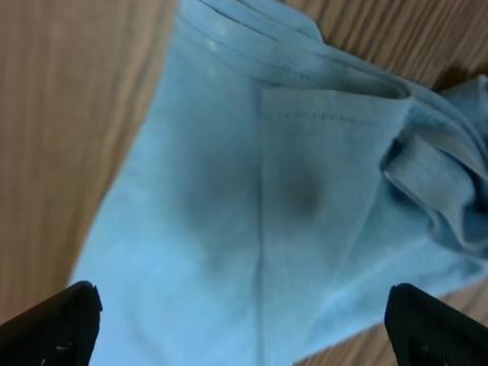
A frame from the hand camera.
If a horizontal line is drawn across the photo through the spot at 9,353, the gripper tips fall above it.
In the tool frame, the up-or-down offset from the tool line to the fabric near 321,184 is 1.3 cm up.
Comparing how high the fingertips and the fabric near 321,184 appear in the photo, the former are lower.
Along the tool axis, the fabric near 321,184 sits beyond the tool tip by 4.9 cm.
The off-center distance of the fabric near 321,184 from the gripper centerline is 3.1 cm to the right.
